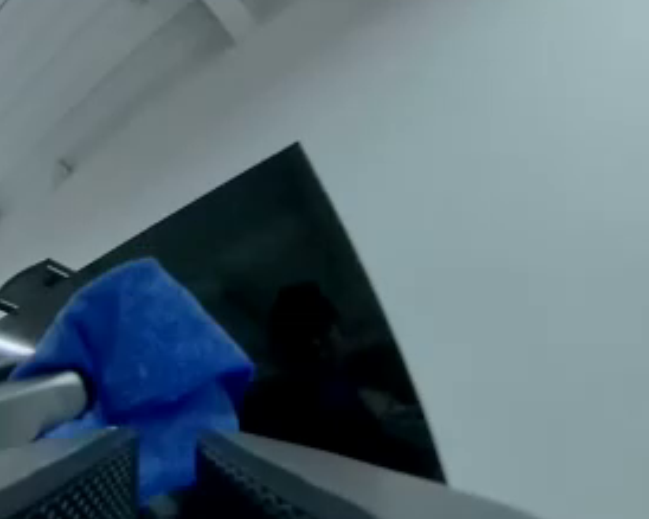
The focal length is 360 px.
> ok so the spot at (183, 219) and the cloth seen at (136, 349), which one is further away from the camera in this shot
The spot at (183, 219).
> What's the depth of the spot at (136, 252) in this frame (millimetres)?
About 442 mm.
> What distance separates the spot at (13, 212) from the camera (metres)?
About 1.50 m.
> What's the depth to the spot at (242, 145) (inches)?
About 44 in.
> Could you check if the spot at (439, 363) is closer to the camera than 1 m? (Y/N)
Y.
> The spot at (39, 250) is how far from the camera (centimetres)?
About 131 cm.
